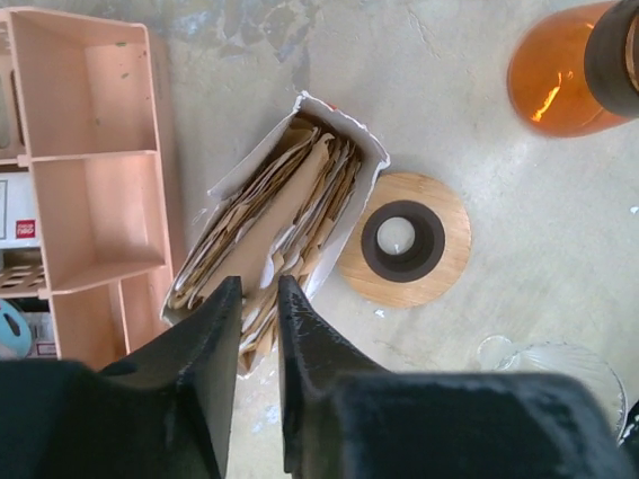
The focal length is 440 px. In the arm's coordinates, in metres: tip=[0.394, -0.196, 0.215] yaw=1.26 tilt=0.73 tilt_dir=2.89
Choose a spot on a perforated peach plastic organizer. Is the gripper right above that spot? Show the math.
Perforated peach plastic organizer: at (59, 96)
Where the gripper would land: (273, 249)
Offset right in the picture ≈ -0.145 m
Offset up in the picture ≈ 0.086 m
Picture right, in the arm's axes = (cos(yaw), sin(yaw)) = (cos(1.26), sin(1.26)) = (0.306, 0.952)
Picture up, in the arm's axes = (-sin(yaw), cos(yaw)) = (-0.952, 0.306)
Move = offset right × picture right + offset up × picture up = -0.145 × (0.306, 0.952) + 0.086 × (-0.952, 0.306) = (-0.126, -0.112) m
New position = tip + move = (0.394, -0.196) + (-0.126, -0.112) = (0.268, -0.308) m
Length of the move = √((-0.126)² + (-0.112)²) = 0.169 m
Lined up (within 0.02 m)? 0.169 ≥ 0.02, so no
